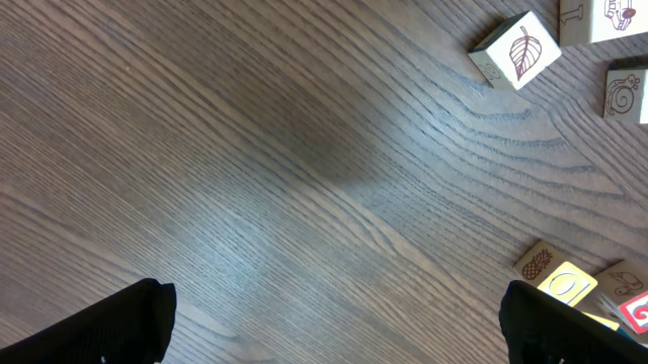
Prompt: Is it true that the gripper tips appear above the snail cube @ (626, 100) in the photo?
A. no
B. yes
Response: A

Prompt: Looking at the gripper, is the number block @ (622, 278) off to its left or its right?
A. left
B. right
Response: B

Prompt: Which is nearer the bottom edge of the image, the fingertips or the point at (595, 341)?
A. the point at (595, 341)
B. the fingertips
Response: A

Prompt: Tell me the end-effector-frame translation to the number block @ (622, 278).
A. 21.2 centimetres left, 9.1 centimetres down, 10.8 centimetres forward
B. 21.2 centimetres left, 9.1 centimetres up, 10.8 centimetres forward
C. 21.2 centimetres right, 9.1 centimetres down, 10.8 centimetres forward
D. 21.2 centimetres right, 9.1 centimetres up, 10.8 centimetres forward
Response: C

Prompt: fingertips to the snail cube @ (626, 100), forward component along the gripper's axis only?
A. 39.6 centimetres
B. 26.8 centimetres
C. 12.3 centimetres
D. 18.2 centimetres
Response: C

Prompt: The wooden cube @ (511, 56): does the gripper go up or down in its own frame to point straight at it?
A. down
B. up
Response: B

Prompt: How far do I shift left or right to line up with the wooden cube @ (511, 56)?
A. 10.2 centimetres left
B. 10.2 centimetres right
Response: B

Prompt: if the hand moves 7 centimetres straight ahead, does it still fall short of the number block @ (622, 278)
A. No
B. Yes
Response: B

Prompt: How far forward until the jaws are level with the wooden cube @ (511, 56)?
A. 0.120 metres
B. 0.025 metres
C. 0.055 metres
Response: A

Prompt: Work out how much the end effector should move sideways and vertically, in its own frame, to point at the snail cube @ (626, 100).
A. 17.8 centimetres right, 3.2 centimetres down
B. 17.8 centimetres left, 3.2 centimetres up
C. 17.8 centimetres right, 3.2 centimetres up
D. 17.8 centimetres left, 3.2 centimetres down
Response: C

